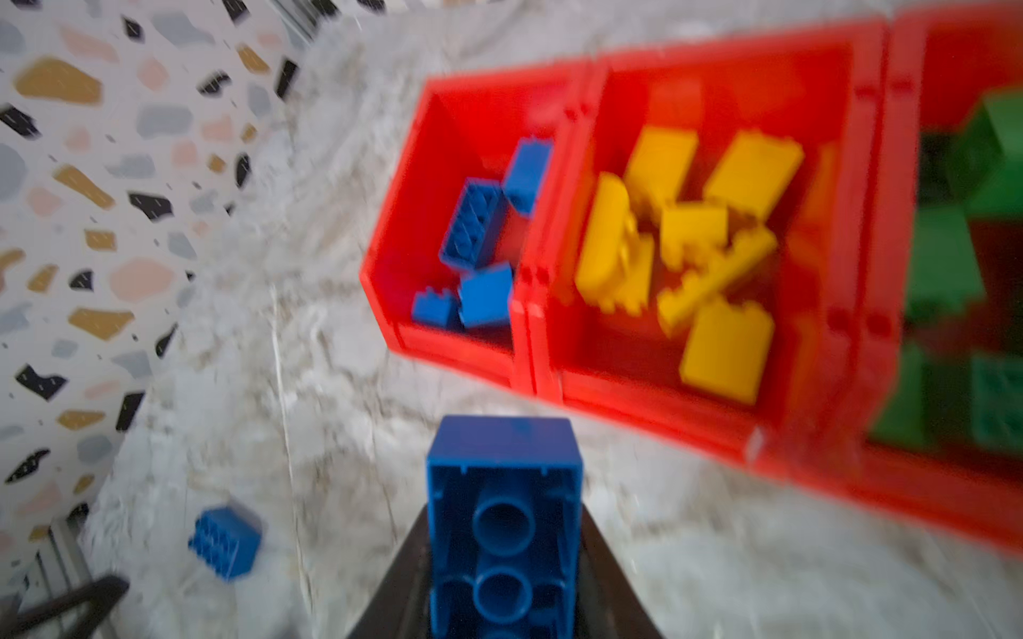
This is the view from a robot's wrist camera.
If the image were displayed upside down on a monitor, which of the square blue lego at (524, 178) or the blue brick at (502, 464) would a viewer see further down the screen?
the square blue lego
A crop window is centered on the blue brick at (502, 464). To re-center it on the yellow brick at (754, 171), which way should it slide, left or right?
right
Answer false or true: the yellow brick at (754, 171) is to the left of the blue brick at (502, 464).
false
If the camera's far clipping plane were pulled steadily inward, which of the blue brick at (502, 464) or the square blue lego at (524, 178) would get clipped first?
the square blue lego
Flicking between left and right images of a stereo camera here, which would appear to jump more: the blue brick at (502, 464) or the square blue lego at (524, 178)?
the blue brick
